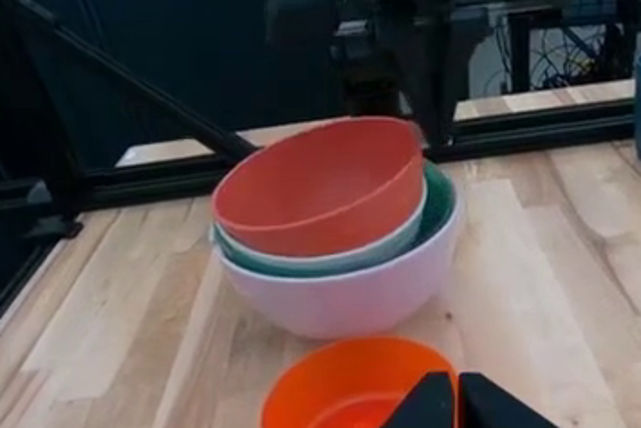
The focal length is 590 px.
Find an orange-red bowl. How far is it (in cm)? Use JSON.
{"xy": [334, 398], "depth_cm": 39.3}
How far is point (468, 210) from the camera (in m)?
0.584
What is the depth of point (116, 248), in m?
0.607
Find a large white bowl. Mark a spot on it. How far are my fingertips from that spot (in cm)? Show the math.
Where the fingertips would meet: pixel (453, 393), depth ≈ 10.9 cm
Large white bowl: pixel (343, 306), depth ≈ 37.6 cm
Forward = object depth − fingertip depth = 37.6 − 10.9 = 26.7 cm
Right of the fingertips ≈ -4.4 cm
Down from the fingertips ≈ -1.0 cm
Total distance = √(forward² + right² + down²) = √(26.7² + (-4.4)² + (-1.0)²) = 27.1 cm
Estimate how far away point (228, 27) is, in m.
1.343
